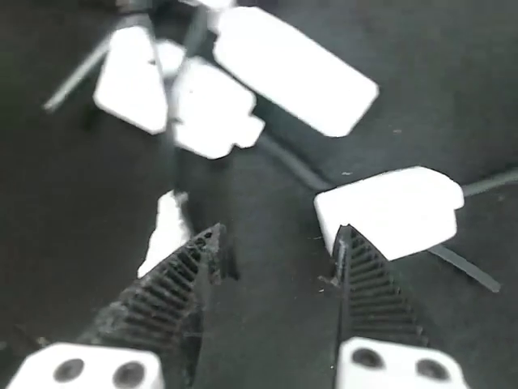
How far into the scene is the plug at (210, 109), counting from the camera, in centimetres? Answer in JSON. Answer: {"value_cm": 13.3}
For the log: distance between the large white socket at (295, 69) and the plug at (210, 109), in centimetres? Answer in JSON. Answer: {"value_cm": 3.3}
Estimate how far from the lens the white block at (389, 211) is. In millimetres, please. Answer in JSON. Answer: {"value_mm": 141}
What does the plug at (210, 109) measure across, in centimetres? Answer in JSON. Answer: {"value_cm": 3.3}
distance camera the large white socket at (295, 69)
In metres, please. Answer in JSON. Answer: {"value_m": 0.123}
